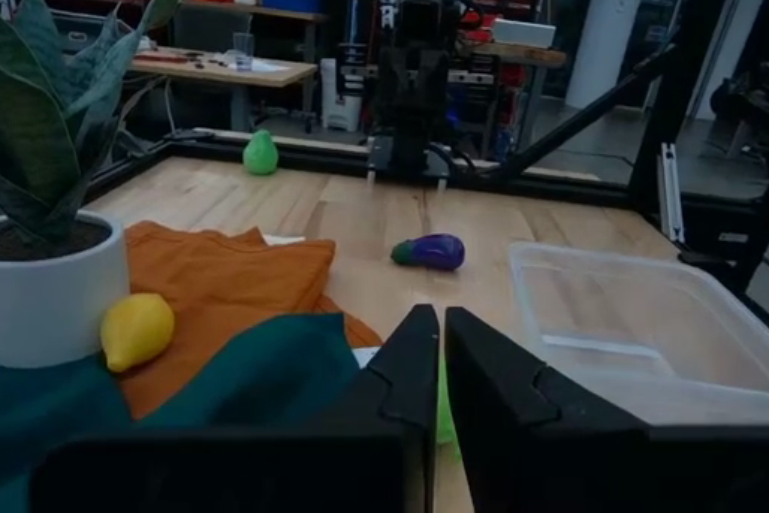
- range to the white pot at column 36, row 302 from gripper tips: 30.0 cm
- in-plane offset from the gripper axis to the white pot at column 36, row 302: left: 23.4 cm, then down: 7.8 cm
